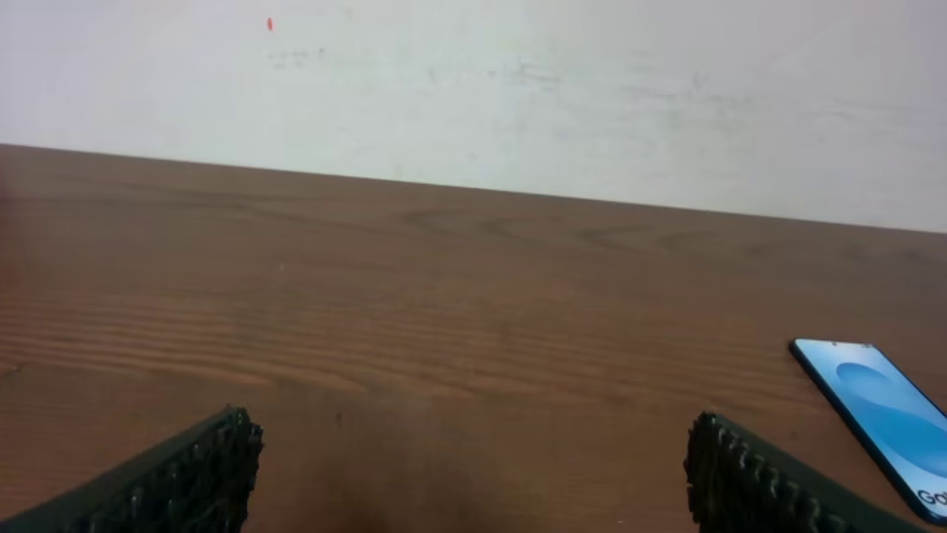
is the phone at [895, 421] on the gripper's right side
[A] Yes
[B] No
A
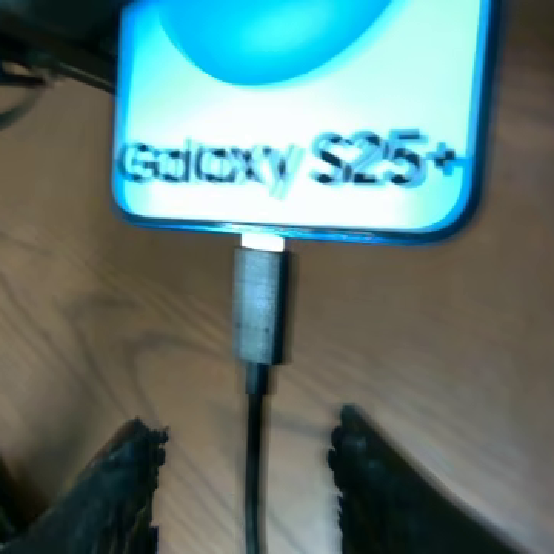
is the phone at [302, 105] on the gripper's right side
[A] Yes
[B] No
A
